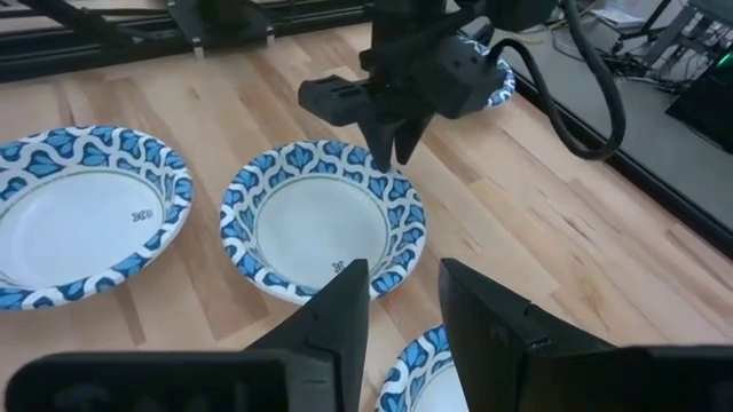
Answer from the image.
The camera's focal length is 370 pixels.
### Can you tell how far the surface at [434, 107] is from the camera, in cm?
The depth is 29.3 cm.

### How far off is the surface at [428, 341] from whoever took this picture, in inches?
That's 10.5 in.

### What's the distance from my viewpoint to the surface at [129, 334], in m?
Roughly 0.283 m.

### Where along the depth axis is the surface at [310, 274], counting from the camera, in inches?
It's roughly 13.3 in from the lens.

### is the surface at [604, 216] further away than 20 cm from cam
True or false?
True.

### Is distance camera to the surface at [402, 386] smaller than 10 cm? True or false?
False.

